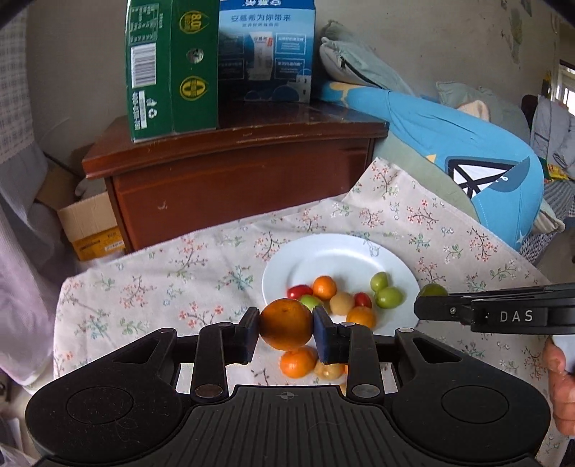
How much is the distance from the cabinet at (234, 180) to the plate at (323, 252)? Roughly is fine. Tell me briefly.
Around 170 mm, point to point.
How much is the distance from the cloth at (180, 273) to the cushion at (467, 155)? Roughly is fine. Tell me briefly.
Around 451 mm, point to point.
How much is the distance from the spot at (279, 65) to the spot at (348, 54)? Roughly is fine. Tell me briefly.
Around 155 mm, point to point.
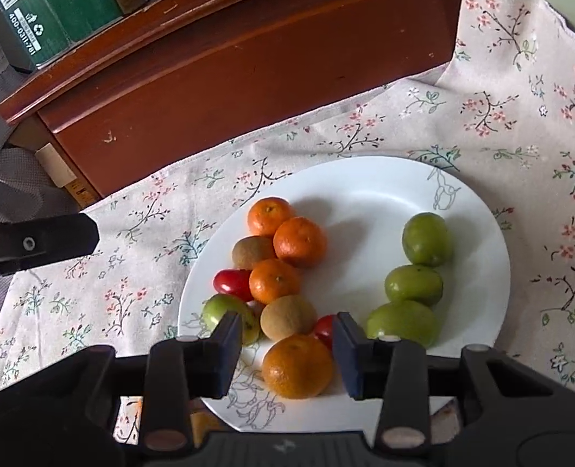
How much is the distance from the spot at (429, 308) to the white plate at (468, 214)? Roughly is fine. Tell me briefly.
Around 64 mm, point to point.
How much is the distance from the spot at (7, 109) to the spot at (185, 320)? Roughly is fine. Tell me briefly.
Around 291 mm, point to point.
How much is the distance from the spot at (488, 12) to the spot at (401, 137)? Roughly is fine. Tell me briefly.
Around 127 mm, point to point.
